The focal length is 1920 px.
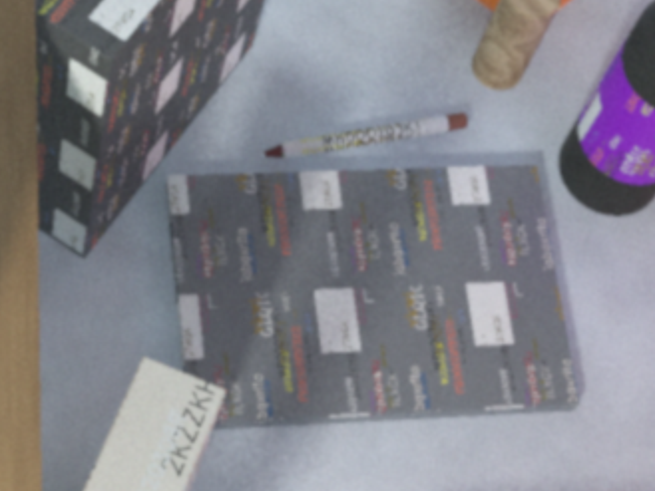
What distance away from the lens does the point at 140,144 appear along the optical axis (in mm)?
968

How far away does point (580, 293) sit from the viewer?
1051 millimetres

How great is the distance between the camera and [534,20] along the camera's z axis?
102.8 cm

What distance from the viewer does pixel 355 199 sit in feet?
3.41

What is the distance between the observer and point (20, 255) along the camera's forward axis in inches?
20.29

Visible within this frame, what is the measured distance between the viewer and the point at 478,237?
1042mm

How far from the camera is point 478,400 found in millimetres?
1002

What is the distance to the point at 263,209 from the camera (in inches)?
40.44

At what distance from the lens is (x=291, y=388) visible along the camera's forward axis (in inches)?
38.84
